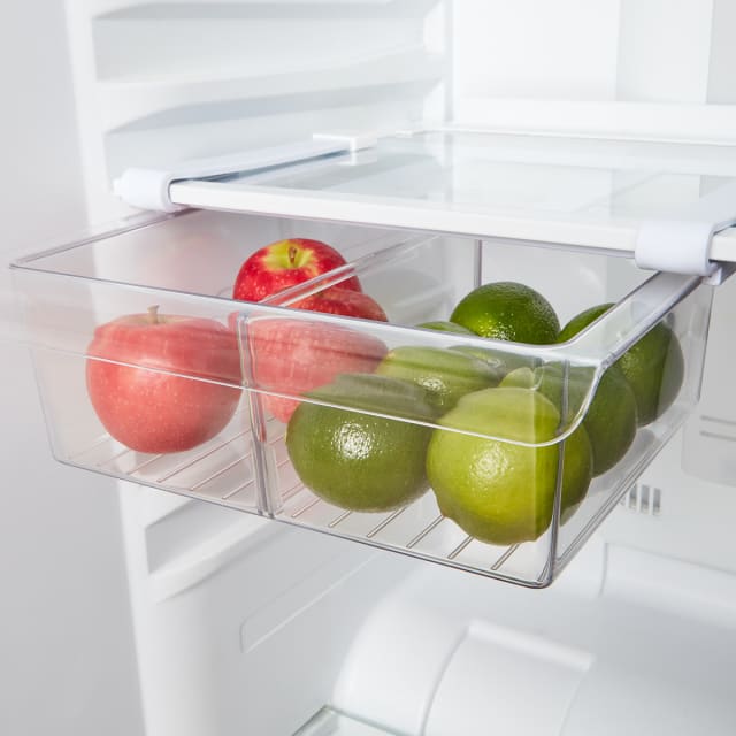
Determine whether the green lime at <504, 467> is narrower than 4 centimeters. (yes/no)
no

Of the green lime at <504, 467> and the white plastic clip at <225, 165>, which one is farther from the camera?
That's the white plastic clip.

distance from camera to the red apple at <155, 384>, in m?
It's roughly 0.707 meters from the lens.

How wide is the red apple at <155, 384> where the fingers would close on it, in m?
Around 0.070 meters across.

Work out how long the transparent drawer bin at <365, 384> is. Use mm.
It comes to about 290 millimeters.

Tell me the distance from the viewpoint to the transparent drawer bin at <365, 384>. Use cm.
About 65.2 centimeters from the camera.

